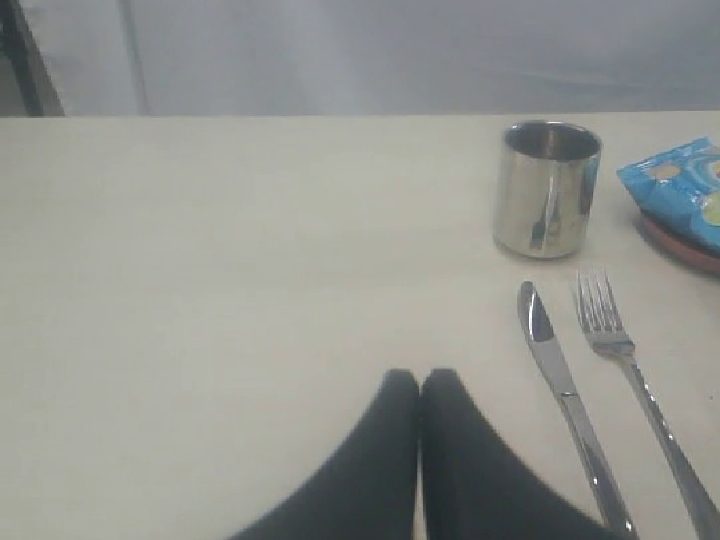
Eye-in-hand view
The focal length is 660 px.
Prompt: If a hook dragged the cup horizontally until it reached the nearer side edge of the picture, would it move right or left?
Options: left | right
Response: right

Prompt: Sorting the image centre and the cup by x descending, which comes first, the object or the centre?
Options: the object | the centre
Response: the object

